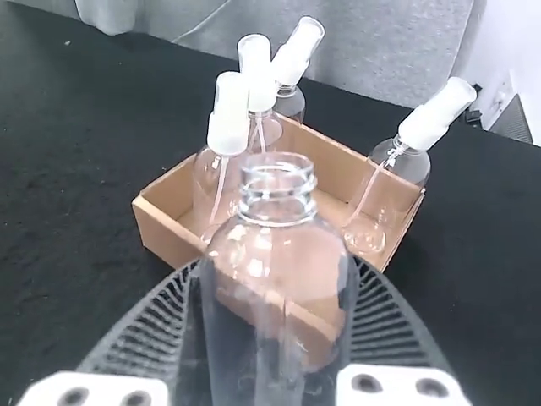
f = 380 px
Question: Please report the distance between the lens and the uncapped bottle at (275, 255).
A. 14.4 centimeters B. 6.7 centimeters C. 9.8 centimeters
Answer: C

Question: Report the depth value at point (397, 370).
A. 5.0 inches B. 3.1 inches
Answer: B

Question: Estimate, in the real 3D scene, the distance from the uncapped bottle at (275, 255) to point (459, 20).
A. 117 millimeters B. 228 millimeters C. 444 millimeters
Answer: C

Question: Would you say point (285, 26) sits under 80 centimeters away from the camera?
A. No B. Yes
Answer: B

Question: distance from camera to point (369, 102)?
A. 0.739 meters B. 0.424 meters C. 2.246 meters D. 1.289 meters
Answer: B

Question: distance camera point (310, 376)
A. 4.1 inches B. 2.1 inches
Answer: A

